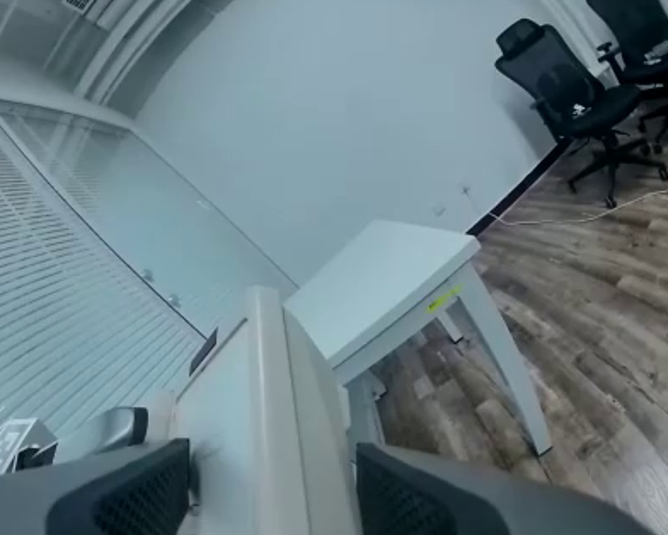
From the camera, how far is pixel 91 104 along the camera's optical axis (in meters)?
1.141

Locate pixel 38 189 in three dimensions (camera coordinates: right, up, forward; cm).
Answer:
(-82.5, 27.9, 43.9)

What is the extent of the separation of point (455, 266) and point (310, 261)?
4.533ft

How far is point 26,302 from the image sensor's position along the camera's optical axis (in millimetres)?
265

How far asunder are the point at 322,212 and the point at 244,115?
85.9cm

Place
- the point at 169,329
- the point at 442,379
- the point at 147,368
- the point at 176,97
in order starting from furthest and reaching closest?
the point at 176,97
the point at 442,379
the point at 169,329
the point at 147,368

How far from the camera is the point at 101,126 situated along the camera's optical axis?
1.098 meters

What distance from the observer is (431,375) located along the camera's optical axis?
4.199 ft

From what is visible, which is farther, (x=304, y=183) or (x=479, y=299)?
(x=304, y=183)

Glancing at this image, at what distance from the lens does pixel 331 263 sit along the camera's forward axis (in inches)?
47.04

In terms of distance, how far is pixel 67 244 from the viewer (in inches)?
17.42

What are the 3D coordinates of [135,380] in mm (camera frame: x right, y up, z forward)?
(-387, -220, 377)

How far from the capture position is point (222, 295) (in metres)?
0.901

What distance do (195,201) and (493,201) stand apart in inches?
84.16

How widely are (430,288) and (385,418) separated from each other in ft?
3.560

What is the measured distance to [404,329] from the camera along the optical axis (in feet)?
1.542

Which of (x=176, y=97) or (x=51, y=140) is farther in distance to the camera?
(x=176, y=97)

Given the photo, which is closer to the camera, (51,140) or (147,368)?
(147,368)

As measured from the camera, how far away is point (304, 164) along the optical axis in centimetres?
169.9

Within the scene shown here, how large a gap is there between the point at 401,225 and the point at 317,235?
3.233ft

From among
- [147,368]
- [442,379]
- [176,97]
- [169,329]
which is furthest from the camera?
[176,97]

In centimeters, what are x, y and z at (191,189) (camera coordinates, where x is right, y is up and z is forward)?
(-91.1, 54.8, 152.5)

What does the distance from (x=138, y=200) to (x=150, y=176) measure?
381mm
